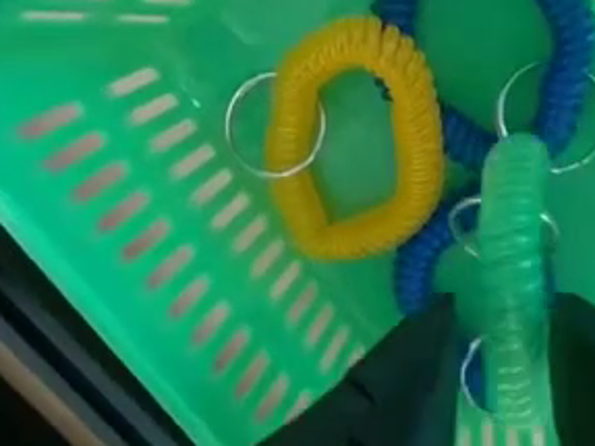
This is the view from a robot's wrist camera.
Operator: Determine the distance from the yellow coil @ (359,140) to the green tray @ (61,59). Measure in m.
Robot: 0.06
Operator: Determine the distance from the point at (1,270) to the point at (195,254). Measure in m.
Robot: 0.06
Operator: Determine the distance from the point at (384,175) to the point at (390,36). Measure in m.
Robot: 0.04
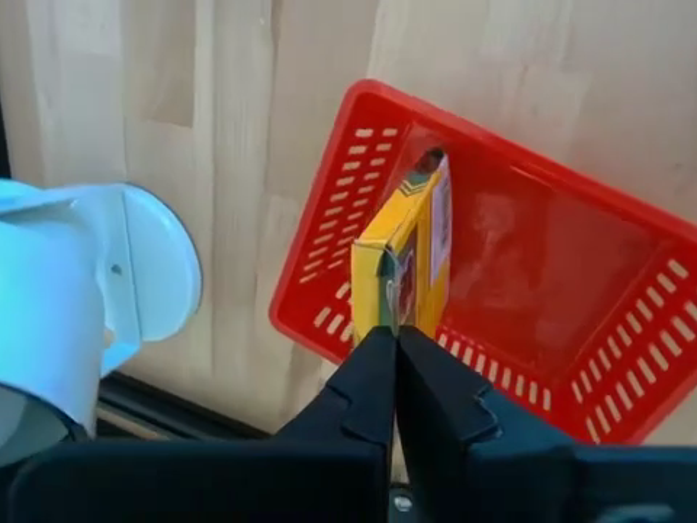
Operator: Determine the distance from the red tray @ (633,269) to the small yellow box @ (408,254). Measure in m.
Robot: 0.13
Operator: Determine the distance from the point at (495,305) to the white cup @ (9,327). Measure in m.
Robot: 0.20
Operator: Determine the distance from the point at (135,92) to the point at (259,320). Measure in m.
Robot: 0.15
